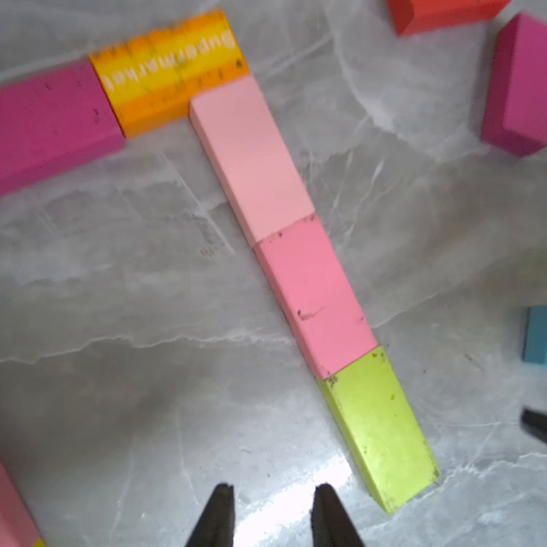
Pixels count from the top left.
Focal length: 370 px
true length of the orange block seen at (170, 70):
6 centimeters
the green block seen at (379, 427) grip opening:
3 centimeters
object length the green block seen at (379, 427):
6 centimeters
distance from the magenta block seen at (22, 126) to the green block seen at (379, 427):
18 centimeters
sensor-to-green block seen at (379, 427) distance:
16 centimeters
